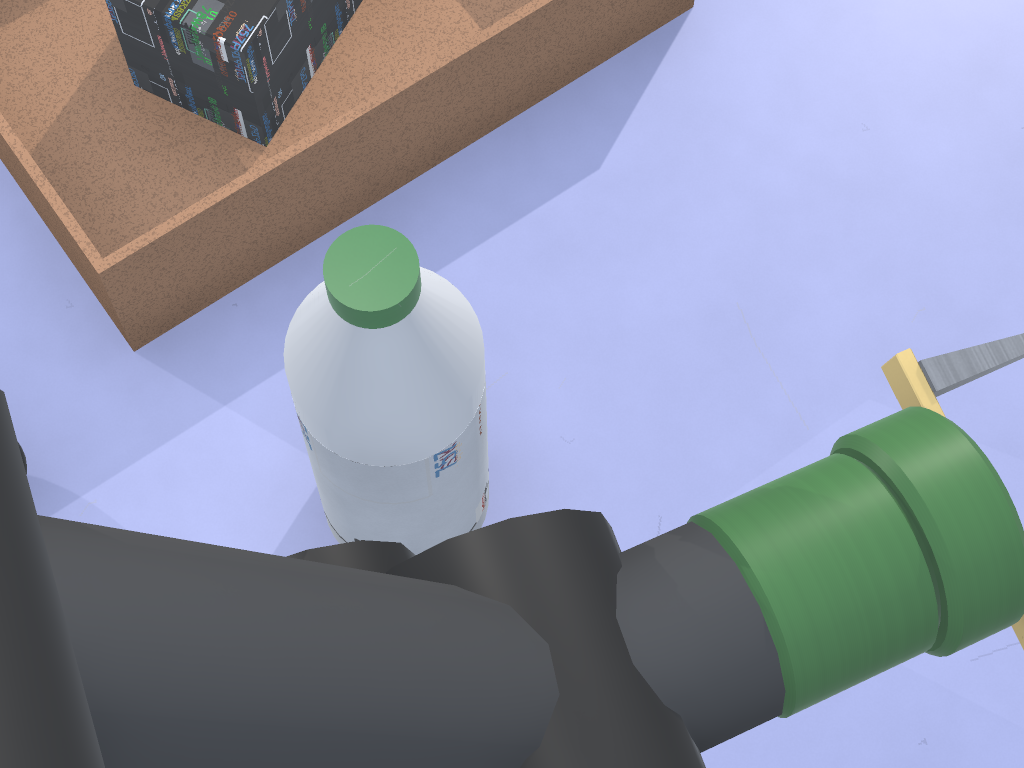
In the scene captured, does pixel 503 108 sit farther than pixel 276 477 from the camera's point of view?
Yes

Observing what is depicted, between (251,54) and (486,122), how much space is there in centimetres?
11.4

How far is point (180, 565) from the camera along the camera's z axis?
45.7cm

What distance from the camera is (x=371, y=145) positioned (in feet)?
2.589

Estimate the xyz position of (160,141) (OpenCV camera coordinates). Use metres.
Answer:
(-0.156, -0.108, 0.842)

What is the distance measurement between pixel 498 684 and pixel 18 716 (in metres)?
0.171

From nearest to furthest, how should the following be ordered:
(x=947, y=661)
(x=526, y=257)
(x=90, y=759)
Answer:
(x=90, y=759) → (x=947, y=661) → (x=526, y=257)

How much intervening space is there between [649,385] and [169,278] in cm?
20.4

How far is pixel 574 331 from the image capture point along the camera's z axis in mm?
809

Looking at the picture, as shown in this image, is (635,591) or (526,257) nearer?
(635,591)

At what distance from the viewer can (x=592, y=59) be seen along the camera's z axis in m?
0.852

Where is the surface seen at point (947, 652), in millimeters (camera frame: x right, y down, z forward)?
(139, 86, 604)

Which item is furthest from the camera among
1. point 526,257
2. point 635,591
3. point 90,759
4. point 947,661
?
point 526,257

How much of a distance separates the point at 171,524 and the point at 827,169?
32.5cm

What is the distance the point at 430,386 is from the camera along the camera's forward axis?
2.043 feet

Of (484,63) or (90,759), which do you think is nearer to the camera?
(90,759)

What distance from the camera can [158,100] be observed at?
33.47 inches

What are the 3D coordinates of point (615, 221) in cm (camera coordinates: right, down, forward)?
(4.5, -7.1, 83.0)

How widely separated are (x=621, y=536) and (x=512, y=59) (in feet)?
0.681

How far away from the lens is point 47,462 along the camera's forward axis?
0.786 meters

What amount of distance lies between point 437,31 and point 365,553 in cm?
33.0

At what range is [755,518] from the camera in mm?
584

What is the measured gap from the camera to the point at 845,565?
57.4 cm
